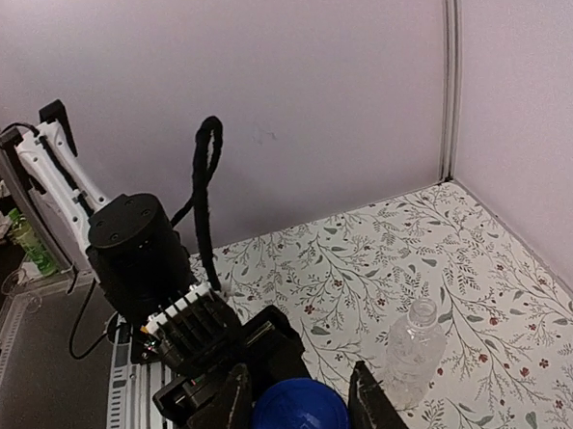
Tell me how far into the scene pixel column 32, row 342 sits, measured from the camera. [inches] About 22.4 inches.
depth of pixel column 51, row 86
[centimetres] Roughly 49.5 centimetres.
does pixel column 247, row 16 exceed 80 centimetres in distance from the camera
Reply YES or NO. NO
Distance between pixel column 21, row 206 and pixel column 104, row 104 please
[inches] approx 12.5 inches
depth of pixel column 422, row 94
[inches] About 27.1 inches.
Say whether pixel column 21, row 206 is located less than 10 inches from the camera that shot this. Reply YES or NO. NO
